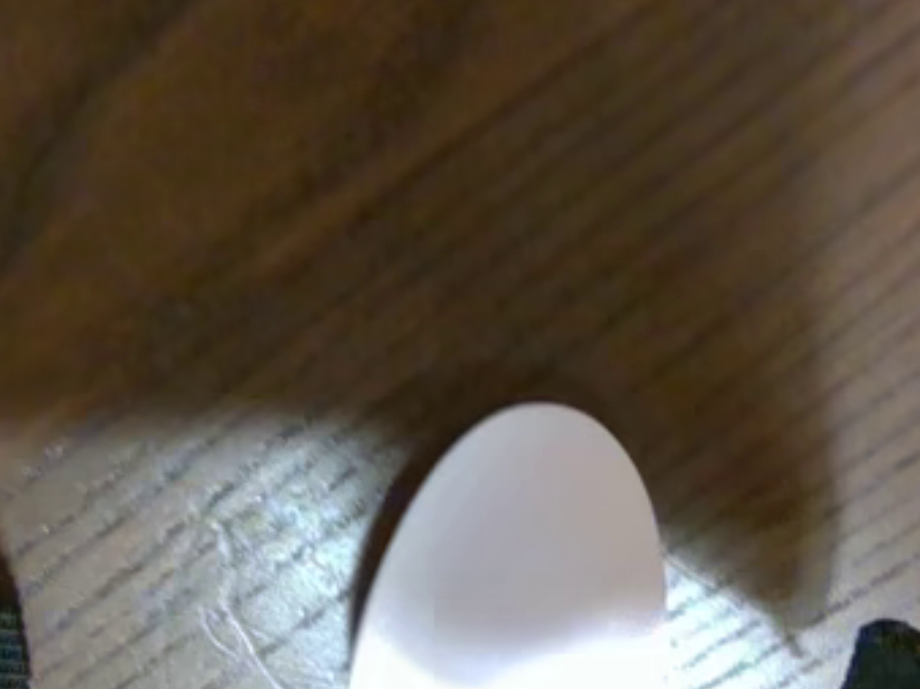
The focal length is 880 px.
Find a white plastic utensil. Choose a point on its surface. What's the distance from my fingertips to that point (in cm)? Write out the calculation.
Where the fingertips would meet: at (424, 680), depth ≈ 9.5 cm
White plastic utensil: at (508, 636), depth ≈ 9.5 cm
Forward = object depth - fingertip depth = 9.5 - 9.5 = 0.0 cm
Right of the fingertips ≈ 0.9 cm
Down from the fingertips ≈ -0.5 cm
Straight-line distance = sqrt(forward^2 + right^2 + down^2) = sqrt(0.0^2 + 0.9^2 + (-0.5)^2) = 1.0 cm
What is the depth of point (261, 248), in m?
0.084
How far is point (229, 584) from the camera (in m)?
0.097
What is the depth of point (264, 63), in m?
0.079
